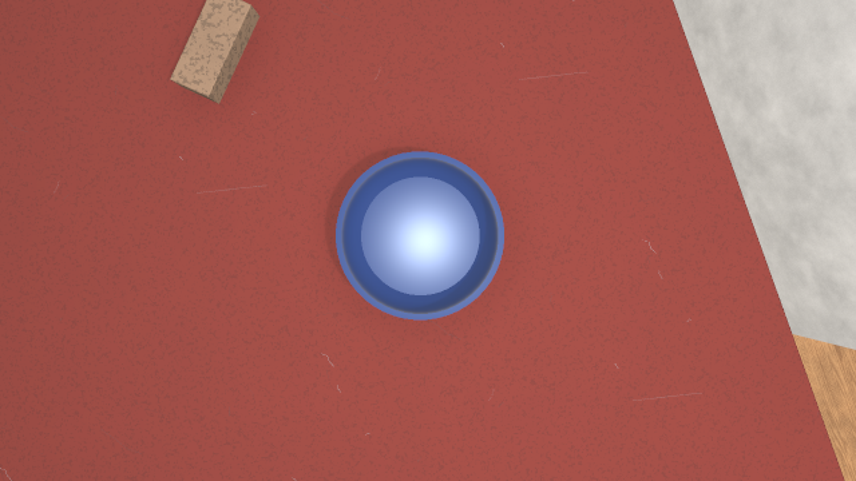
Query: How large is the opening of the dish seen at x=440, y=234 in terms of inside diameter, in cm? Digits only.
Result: 13.0
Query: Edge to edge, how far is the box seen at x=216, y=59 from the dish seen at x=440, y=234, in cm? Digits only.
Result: 14.3
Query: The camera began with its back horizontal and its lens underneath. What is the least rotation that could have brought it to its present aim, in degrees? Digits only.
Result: 0
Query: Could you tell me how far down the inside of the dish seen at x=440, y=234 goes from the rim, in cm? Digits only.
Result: 2.2
